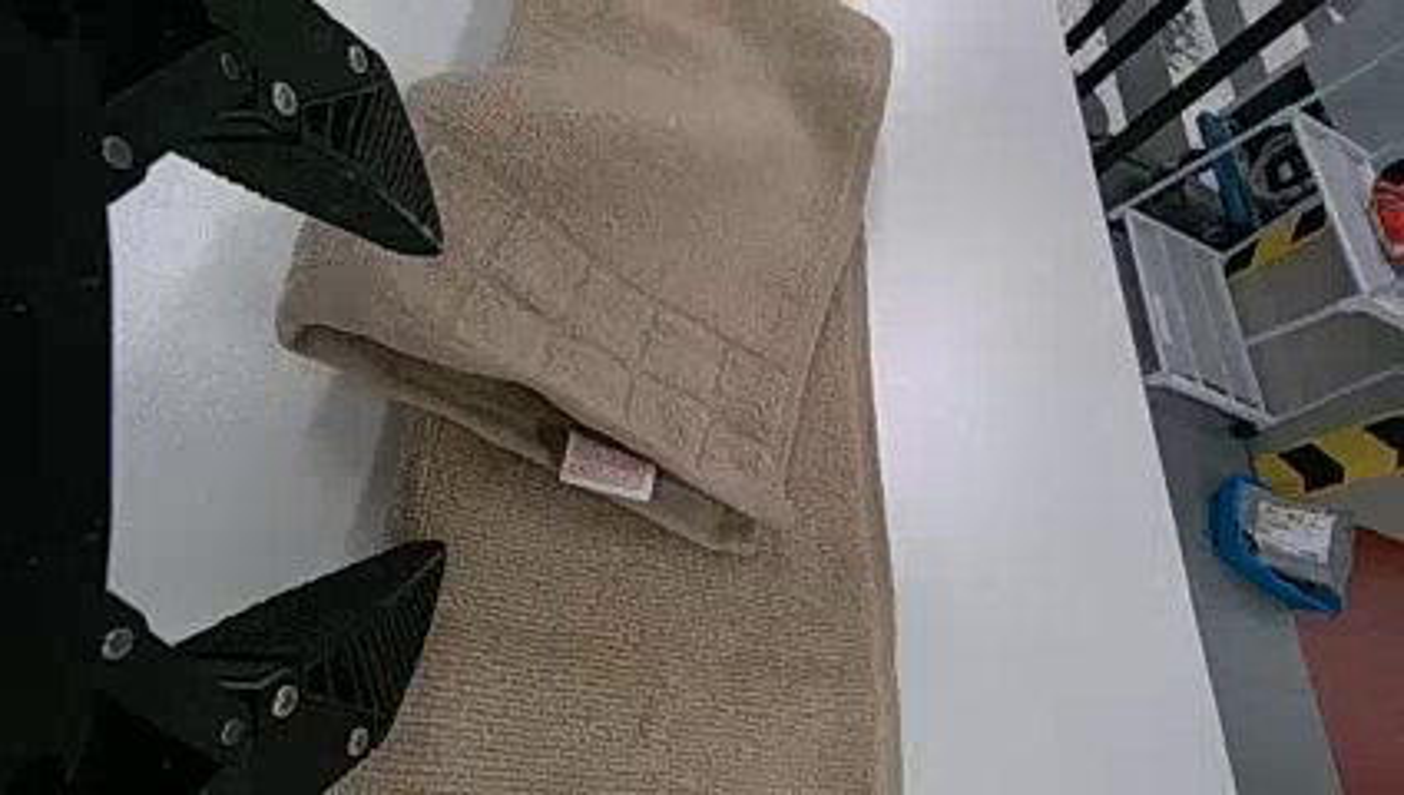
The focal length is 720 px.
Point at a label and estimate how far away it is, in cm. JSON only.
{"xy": [607, 465], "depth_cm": 22.0}
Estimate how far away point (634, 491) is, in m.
0.219
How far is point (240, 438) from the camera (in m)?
0.196
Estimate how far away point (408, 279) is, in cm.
20.0
